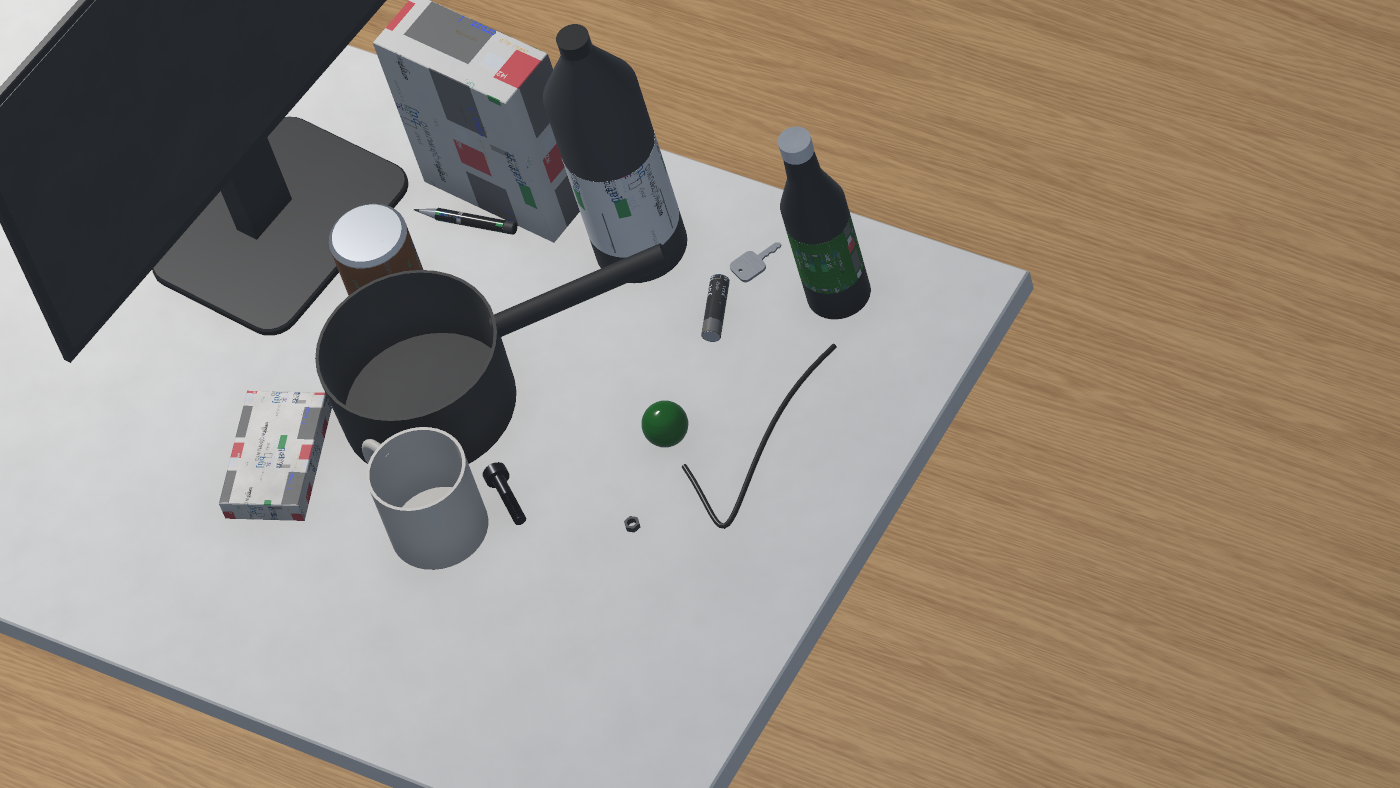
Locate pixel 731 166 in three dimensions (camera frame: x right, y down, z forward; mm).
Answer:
(34, -245, 6503)

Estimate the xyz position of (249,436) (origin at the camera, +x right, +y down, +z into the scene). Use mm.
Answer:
(-415, 39, 5576)

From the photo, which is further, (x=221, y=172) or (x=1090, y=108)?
(x=1090, y=108)

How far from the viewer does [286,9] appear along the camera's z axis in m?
5.600

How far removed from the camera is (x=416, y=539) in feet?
17.851

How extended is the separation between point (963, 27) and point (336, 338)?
121.6 centimetres

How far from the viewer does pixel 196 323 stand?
5.699 meters

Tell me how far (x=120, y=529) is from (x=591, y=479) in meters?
0.443

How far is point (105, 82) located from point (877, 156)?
1281 millimetres

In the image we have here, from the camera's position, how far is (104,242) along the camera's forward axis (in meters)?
5.512

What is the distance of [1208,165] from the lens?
6.380 meters

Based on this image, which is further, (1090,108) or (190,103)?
(1090,108)

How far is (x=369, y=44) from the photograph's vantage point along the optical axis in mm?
6703

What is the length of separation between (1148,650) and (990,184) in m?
0.629

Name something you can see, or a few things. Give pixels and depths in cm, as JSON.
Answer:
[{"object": "pot", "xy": [439, 352], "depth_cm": 561.8}]

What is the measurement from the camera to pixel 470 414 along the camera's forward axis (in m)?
5.493

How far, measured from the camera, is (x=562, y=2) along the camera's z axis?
6685 millimetres
